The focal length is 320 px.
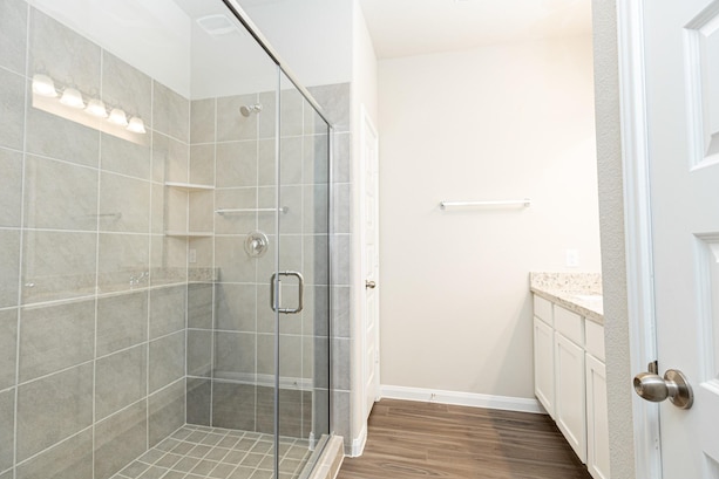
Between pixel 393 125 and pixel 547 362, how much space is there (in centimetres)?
210

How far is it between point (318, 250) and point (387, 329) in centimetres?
117

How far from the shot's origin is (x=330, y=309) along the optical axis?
6.34 ft

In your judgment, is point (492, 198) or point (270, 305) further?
point (492, 198)

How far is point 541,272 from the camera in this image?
96.0 inches

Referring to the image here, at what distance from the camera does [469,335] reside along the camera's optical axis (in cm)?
253

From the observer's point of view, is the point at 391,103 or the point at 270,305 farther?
the point at 391,103

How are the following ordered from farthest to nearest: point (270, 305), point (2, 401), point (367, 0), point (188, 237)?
1. point (367, 0)
2. point (270, 305)
3. point (188, 237)
4. point (2, 401)

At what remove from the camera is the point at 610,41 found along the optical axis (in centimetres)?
80

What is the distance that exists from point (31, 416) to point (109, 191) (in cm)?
67

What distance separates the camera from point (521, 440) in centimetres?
202

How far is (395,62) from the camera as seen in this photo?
2737 mm

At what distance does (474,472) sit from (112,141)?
2257 millimetres

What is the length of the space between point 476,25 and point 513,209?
1.37m

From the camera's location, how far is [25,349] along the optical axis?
0.83m

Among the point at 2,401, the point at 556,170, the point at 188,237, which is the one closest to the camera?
the point at 2,401

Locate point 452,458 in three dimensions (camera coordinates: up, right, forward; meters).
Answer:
(-1.27, 0.54, 1.86)

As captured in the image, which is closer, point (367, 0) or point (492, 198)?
point (367, 0)

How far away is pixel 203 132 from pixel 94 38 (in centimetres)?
40

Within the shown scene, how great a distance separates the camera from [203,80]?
1306mm

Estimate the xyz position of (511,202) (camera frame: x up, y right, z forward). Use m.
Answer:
(0.29, 1.17, 2.46)

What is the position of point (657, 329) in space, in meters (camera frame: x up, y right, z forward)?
(-0.19, 0.62, 0.67)

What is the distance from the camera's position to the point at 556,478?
171 cm
